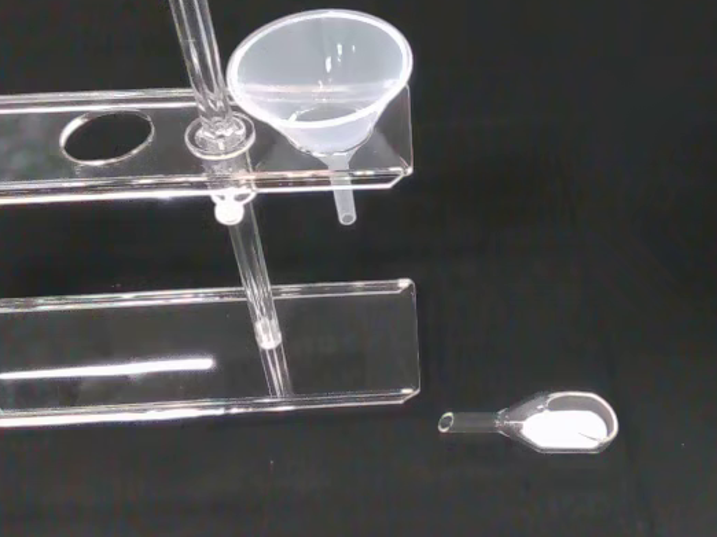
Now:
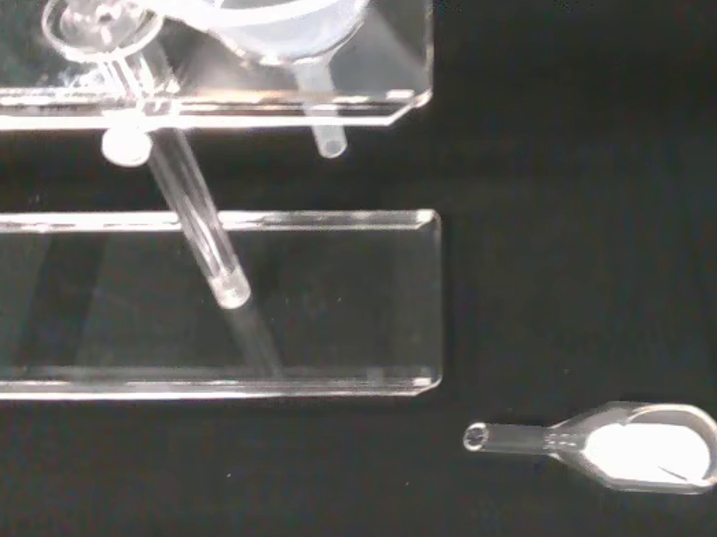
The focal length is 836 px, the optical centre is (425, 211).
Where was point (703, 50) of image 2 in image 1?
[597, 169]
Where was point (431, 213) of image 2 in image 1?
[409, 281]
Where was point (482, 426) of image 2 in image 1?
[451, 414]
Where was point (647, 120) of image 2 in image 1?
[559, 216]
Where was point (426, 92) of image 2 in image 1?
[406, 168]
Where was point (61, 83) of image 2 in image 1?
[192, 171]
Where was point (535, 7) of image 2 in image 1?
[477, 144]
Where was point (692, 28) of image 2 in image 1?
[589, 155]
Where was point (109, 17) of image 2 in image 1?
[223, 135]
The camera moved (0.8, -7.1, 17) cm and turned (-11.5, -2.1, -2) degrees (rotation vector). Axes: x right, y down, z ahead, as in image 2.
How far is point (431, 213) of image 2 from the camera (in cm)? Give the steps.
Match in image 1: (409, 281)
Lens distortion: small
Corrected for the turn = (409, 281) rotated by (11.5, 2.1, 2) degrees = (440, 113)
Parallax in y = 113 - 213 = -100 px
Pixels from centre = 113 - 211 = -98 px
Depth = (focal length * move down - pixels from centre * move ahead) / parallax = (836 * (-7.1) - (-98) * 17) / (-100) = (-5935.6 - (-1666)) / (-100) = -4269.6 / (-100) = 42.7 cm
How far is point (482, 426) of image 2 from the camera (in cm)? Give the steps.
Match in image 1: (451, 414)
Lens distortion: small
Corrected for the turn = (451, 414) rotated by (11.5, 2.1, 2) degrees = (477, 244)
Parallax in y = 244 - 426 = -182 px
Pixels from centre = 244 - 211 = 33 px
Depth = (focal length * move down - pixels from centre * move ahead) / parallax = (836 * (-7.1) - 33 * 17) / (-182) = (-5935.6 - 561) / (-182) = -6496.6 / (-182) = 35.7 cm
